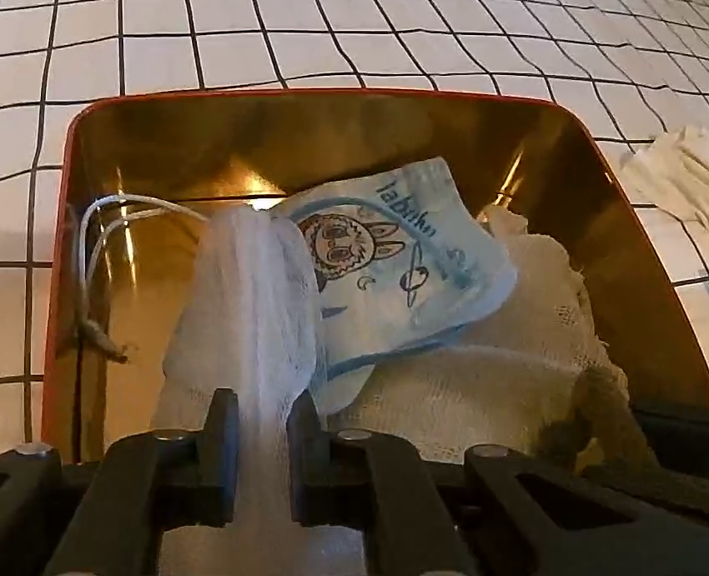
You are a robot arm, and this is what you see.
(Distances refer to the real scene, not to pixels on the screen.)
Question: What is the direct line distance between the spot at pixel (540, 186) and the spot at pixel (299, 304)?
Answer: 126 mm

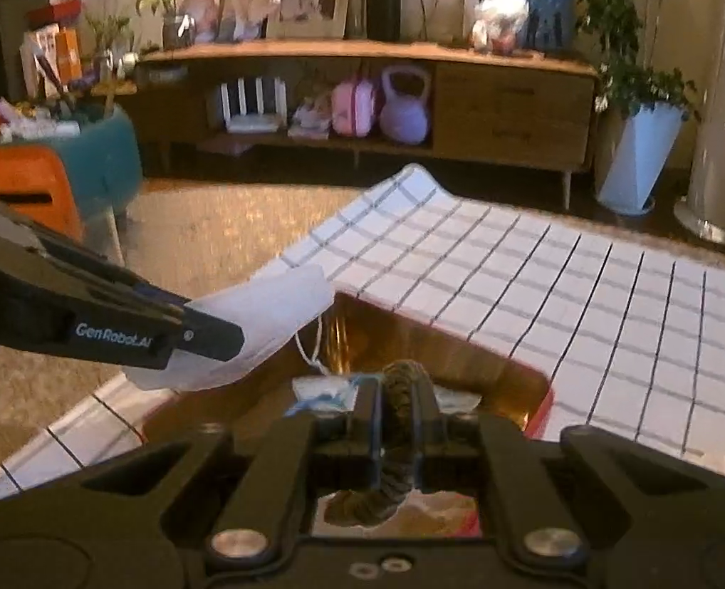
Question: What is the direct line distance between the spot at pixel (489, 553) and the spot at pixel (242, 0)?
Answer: 2155 mm

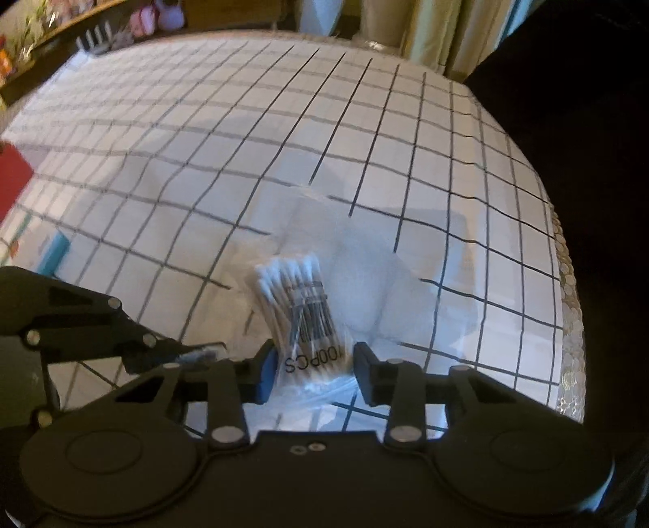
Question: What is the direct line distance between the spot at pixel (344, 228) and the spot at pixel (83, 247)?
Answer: 212 mm

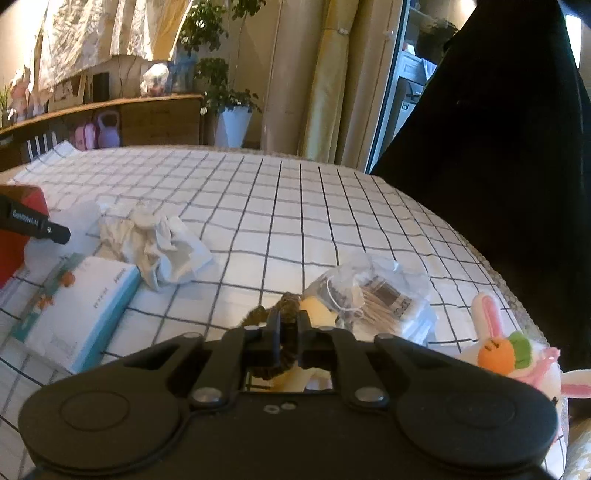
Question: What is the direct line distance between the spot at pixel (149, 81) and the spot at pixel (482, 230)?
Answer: 1820 mm

